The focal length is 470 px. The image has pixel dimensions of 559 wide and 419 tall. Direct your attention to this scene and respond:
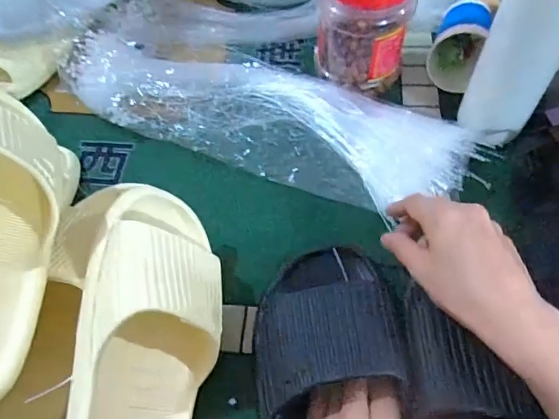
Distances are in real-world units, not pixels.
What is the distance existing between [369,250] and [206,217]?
149mm

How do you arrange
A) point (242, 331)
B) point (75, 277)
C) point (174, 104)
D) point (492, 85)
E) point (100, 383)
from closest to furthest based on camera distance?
point (100, 383), point (75, 277), point (242, 331), point (492, 85), point (174, 104)

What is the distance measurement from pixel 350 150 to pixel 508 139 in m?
0.154

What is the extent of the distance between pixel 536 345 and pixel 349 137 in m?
0.261

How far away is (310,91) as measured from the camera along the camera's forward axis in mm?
500

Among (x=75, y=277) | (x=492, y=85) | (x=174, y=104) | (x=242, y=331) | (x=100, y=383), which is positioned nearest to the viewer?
(x=100, y=383)

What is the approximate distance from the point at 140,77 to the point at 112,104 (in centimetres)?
4.0

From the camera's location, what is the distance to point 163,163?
1.563ft

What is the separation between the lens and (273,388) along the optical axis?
341 mm

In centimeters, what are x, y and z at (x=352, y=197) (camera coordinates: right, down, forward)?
(7.0, -1.1, 44.9)

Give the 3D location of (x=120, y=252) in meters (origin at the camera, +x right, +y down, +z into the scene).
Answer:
(-0.109, 0.029, 0.318)

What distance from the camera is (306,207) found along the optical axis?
0.442 metres

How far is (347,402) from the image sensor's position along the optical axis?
320 mm

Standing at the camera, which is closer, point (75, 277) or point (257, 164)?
point (75, 277)

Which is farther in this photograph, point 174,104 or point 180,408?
point 174,104

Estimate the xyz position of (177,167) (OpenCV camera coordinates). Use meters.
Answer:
(-0.103, -0.043, 0.470)

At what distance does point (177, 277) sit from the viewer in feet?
1.063

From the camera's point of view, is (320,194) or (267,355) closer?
(267,355)

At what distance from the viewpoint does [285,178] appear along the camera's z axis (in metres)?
0.456

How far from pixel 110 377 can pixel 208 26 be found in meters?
0.410

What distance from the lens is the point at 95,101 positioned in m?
0.479

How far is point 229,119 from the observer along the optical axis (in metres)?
0.496

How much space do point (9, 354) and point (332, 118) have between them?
34.7cm
